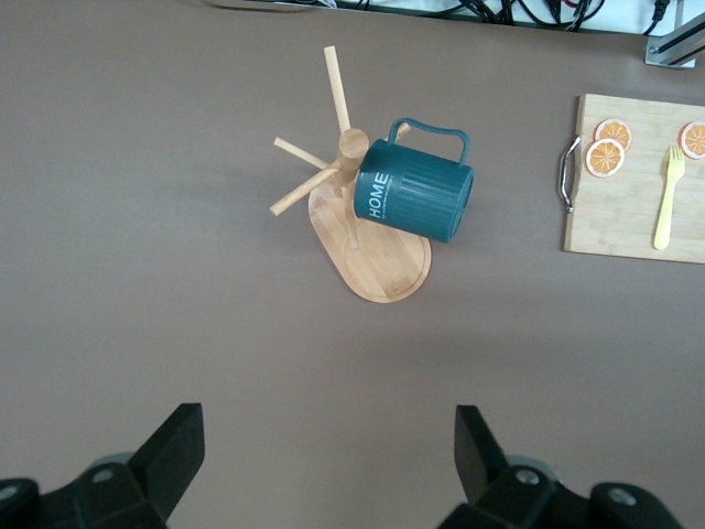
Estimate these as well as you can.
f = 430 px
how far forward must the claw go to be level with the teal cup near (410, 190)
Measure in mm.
Approx. 223mm.
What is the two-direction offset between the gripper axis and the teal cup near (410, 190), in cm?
5.8cm right, 11.3cm up.
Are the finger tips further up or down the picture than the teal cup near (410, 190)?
Down.
